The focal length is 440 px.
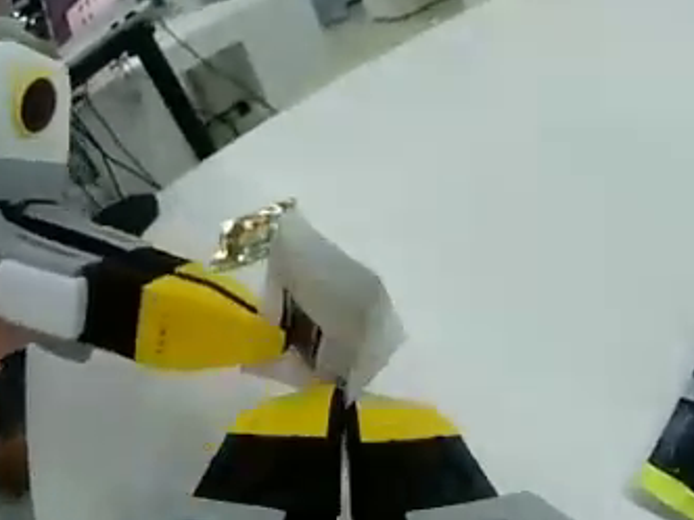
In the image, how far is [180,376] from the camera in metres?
0.246

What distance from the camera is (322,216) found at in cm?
31.4

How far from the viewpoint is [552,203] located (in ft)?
0.790

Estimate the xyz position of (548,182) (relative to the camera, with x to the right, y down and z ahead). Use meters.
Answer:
(0.127, -0.046, 0.254)

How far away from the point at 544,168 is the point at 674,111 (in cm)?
12.6

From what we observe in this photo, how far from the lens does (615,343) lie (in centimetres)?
16.7

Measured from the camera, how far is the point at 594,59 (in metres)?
0.344

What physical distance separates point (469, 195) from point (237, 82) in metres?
1.885

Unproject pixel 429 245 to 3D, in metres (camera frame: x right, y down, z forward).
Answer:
(0.048, -0.008, 0.255)

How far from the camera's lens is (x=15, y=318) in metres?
0.110

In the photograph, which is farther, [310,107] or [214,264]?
[310,107]

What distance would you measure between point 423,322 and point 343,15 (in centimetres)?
467.2

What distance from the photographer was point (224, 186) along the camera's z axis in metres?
0.406

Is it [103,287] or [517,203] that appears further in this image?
[517,203]

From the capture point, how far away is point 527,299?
7.98 inches

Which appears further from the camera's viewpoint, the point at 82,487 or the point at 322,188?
the point at 322,188

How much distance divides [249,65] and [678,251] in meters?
1.943
